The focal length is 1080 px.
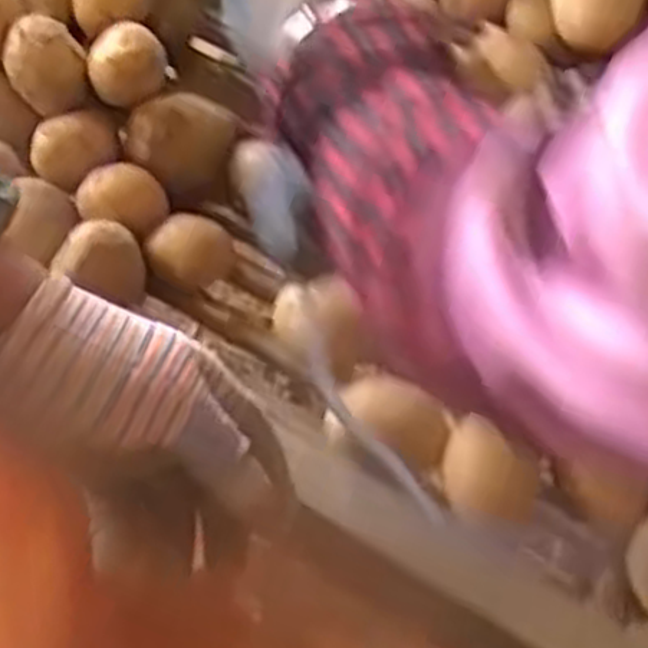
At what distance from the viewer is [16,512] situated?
997 millimetres

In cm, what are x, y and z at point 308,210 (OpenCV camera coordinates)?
(-0.7, -5.1, 48.5)

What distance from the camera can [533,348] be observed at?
0.296m

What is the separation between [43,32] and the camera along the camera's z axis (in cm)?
61.0

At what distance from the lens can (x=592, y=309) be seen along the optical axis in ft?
0.897

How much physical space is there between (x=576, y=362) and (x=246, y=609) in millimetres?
658

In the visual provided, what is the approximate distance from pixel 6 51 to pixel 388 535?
34.8 centimetres

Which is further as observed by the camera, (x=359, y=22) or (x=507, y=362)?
(x=359, y=22)

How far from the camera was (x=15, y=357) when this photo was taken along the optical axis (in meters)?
0.414

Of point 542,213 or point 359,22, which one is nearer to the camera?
point 542,213

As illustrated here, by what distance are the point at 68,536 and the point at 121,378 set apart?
595 millimetres

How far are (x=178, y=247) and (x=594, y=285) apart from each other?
0.373 m

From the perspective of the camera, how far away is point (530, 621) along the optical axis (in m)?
0.480

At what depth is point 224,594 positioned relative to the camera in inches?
35.35

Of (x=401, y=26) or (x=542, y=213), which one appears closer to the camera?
(x=542, y=213)

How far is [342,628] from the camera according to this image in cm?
89.5

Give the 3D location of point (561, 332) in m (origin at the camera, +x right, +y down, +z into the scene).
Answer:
(0.063, 0.002, 0.285)

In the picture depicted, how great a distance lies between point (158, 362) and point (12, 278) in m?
0.065

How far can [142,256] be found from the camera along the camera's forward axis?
1.962ft

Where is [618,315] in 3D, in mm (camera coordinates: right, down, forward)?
(72, -2, 264)

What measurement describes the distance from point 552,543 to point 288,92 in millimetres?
270
